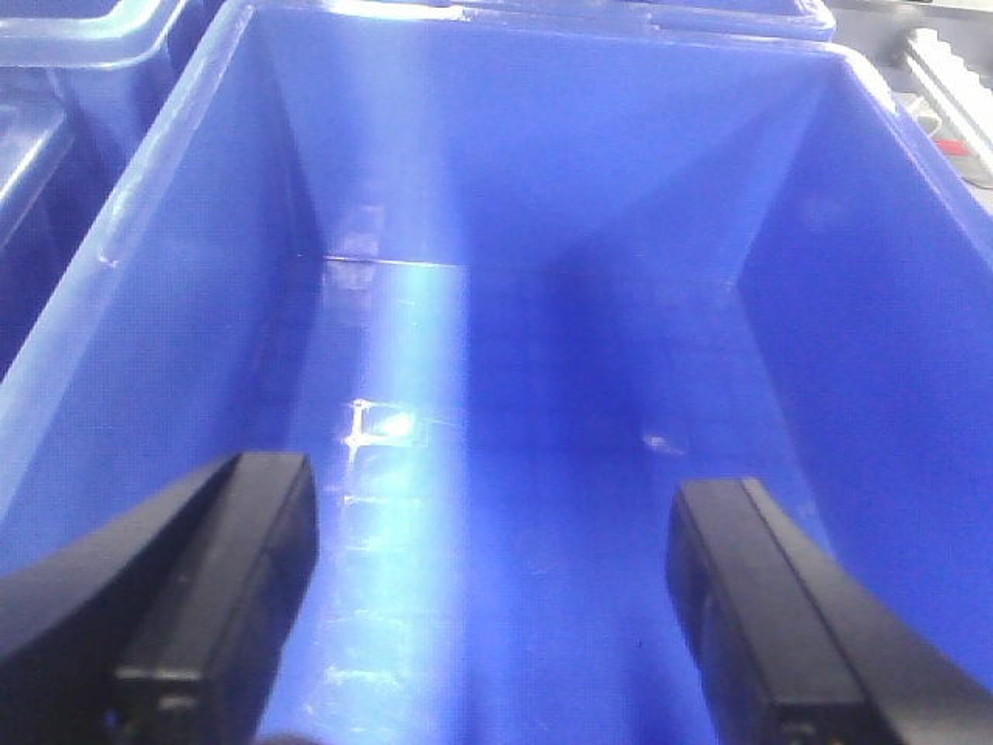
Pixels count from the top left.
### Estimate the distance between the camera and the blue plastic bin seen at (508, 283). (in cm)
51.6

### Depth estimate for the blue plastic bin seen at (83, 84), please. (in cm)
33.5

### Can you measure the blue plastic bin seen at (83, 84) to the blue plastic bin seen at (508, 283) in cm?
27.3

